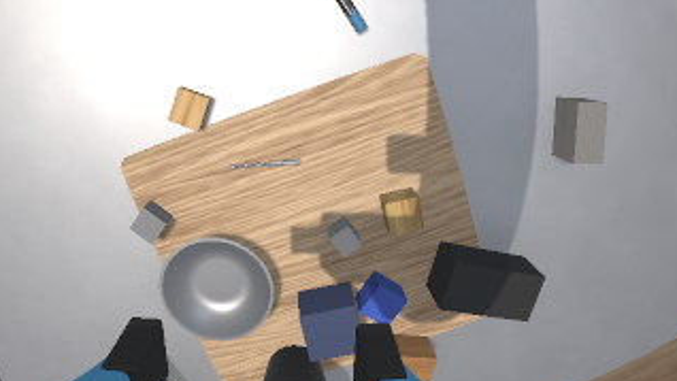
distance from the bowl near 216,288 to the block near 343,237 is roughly 12.4 cm
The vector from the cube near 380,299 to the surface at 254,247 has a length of 11.4 cm.
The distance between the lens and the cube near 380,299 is 41.0 cm.
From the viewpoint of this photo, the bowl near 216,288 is 42.3 cm away.
